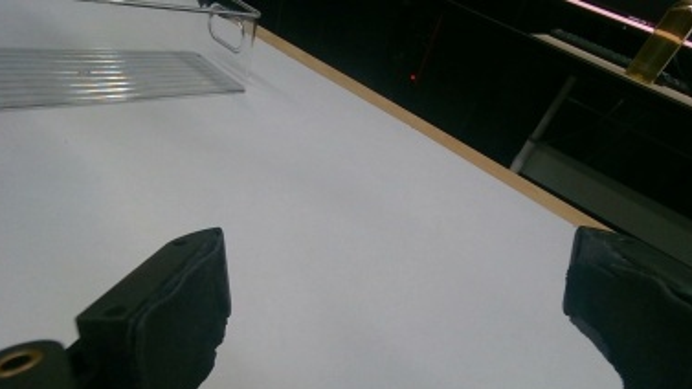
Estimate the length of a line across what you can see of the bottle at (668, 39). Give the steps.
True span ~ 7.1 cm
Edge pixels: (655, 29), (678, 47)
Span in the image = sqrt((678 - 655)**2 + (47 - 29)**2) = 29 px
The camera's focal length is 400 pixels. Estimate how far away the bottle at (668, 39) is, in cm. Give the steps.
Distance = focal length * true span / span in the image = 400 * 7.1 / 29 = 97.9 cm
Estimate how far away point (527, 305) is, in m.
0.267
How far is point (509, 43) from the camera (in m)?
0.992
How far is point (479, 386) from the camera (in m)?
0.203
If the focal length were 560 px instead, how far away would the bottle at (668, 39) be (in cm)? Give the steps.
Distance = focal length * true span / span in the image = 560 * 7.1 / 29 = 137.1 cm
